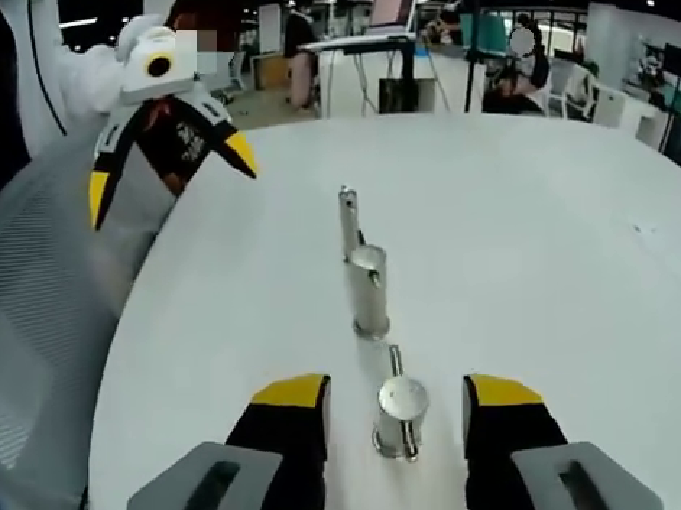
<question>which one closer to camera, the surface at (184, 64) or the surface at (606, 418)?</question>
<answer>The surface at (606, 418) is the nearer one.</answer>
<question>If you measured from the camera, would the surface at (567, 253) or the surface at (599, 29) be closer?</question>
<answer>The nearer one is the surface at (567, 253).</answer>
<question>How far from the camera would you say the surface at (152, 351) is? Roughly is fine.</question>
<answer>Looks like 0.20m.</answer>
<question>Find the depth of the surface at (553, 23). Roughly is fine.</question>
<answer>The depth is 3.17m.</answer>
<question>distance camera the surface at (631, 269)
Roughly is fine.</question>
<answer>The camera is 0.21m from the surface at (631, 269).</answer>
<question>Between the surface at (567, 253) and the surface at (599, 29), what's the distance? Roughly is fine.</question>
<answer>Estimated: 5.93m.</answer>
